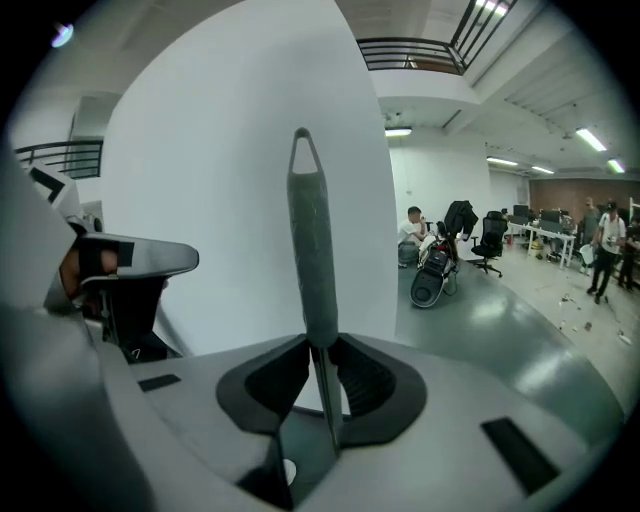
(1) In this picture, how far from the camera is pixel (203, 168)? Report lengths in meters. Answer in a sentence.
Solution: Pixel (203, 168) appears at a camera distance of 0.335 meters.
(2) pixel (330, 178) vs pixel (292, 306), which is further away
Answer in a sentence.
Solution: Looking at pixel (330, 178) and pixel (292, 306), the one further back is pixel (292, 306).
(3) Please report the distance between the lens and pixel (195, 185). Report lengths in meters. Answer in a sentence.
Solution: The estimated depth of pixel (195, 185) from the camera is 0.358 meters.
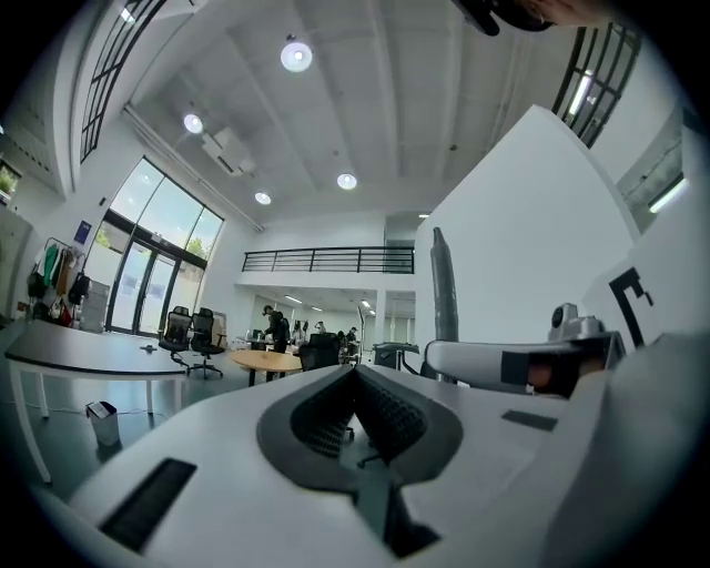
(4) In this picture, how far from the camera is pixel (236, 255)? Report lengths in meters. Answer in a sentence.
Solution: Pixel (236, 255) appears at a camera distance of 5.783 meters.
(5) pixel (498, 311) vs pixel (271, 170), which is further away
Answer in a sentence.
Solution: Looking at pixel (498, 311) and pixel (271, 170), the one further back is pixel (271, 170).
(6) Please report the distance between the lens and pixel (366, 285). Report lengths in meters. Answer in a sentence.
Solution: The estimated depth of pixel (366, 285) from the camera is 4.580 meters.
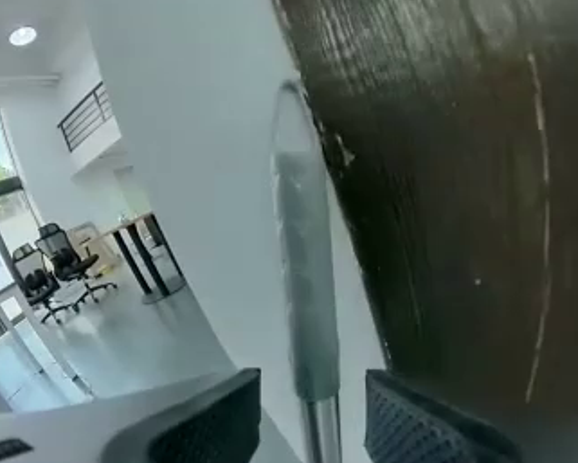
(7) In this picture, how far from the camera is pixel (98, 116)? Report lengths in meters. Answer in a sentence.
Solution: Pixel (98, 116) appears at a camera distance of 5.062 meters.
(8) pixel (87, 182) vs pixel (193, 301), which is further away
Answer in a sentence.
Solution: Looking at pixel (87, 182) and pixel (193, 301), the one further back is pixel (87, 182).
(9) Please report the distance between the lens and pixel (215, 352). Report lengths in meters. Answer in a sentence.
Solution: The estimated depth of pixel (215, 352) from the camera is 1.423 meters.
